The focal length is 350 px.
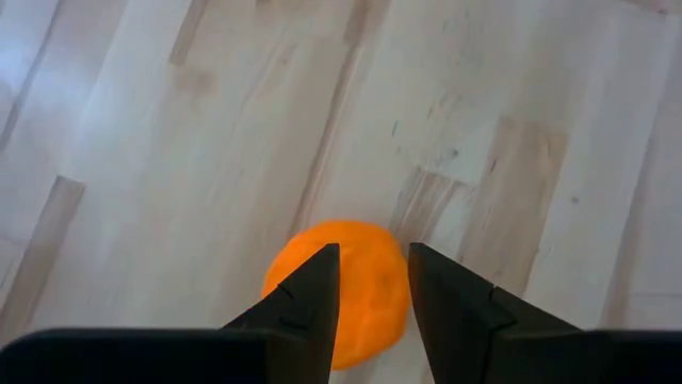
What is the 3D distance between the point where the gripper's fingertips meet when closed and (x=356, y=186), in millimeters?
107

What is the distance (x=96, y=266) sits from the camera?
220mm

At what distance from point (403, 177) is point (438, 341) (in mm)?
138

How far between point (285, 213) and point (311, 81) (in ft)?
0.285

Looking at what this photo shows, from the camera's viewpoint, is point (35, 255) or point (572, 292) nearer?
point (572, 292)

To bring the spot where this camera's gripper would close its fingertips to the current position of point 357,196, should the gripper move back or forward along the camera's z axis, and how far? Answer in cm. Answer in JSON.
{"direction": "forward", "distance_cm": 10.4}

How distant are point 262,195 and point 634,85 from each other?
23.8cm

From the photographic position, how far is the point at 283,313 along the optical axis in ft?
0.206

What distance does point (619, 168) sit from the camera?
20.3cm

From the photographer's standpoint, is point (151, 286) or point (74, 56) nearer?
point (151, 286)

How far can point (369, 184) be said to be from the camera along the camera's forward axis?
21.3cm

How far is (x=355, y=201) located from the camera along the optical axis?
213 millimetres

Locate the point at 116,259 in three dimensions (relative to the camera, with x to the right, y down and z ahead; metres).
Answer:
(-0.146, 0.041, 0.220)

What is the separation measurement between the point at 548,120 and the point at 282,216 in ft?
0.568

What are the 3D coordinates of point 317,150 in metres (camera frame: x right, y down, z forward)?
(-0.017, -0.028, 0.218)

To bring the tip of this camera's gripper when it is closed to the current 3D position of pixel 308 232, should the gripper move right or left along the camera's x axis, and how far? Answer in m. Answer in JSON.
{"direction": "left", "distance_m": 0.027}

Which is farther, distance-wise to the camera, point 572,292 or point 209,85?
point 209,85

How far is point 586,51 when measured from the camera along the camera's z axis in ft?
0.695

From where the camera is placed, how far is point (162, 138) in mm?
226

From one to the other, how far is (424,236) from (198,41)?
19.7 centimetres

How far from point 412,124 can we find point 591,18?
0.428ft

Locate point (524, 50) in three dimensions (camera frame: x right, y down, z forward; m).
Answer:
(0.114, -0.091, 0.215)

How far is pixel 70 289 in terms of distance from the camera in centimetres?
22.0

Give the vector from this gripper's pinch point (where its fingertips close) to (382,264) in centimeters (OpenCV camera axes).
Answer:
(0.7, 1.1, 4.5)

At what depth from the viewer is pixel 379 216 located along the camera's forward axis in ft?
0.692
